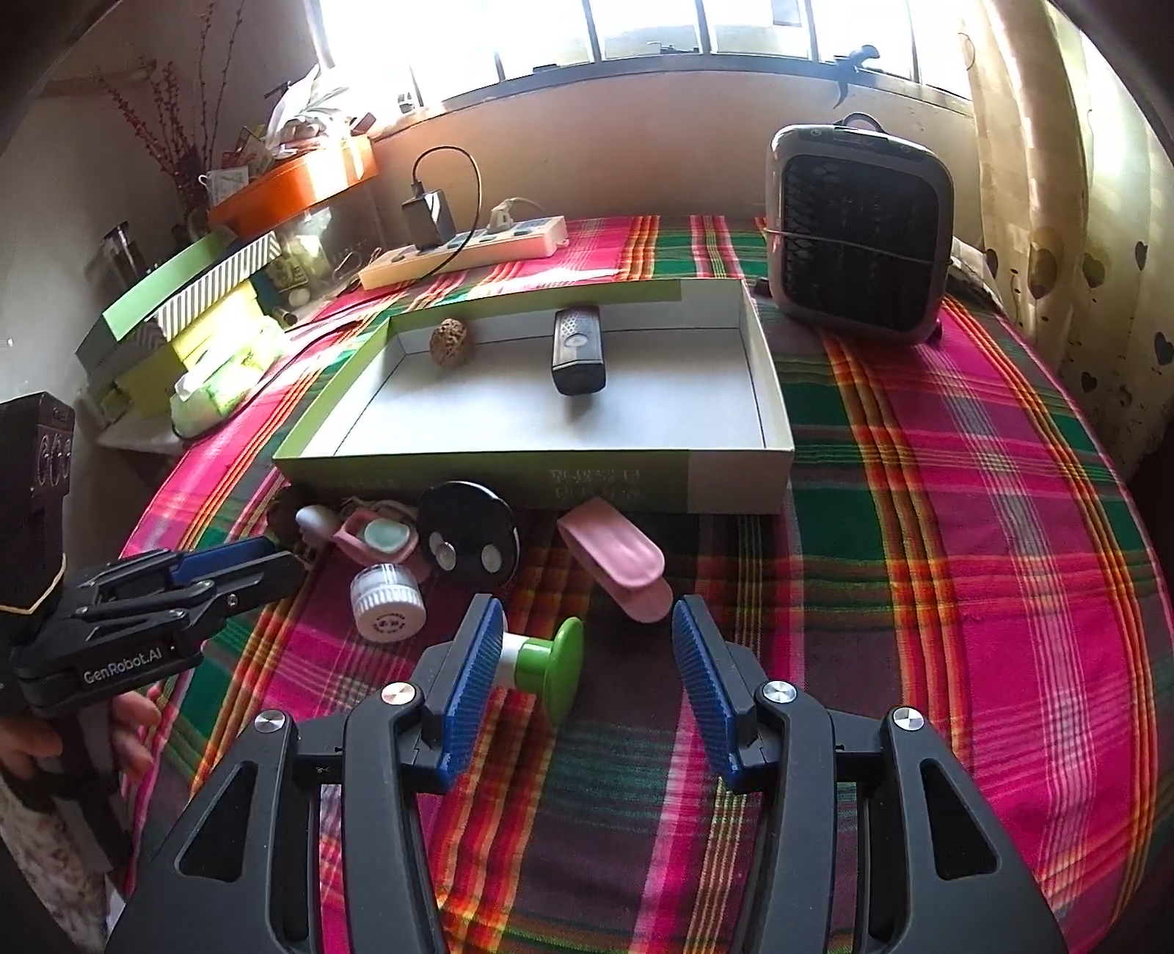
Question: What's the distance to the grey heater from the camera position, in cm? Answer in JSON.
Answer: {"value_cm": 18.6}

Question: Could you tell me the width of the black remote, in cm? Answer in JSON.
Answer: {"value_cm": 2.6}

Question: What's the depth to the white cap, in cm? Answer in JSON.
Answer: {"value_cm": 14.0}

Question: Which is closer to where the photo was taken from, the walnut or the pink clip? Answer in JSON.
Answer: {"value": "pink clip"}

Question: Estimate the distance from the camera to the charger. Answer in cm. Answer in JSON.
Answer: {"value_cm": 41.7}

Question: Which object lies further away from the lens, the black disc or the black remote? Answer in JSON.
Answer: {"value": "black remote"}

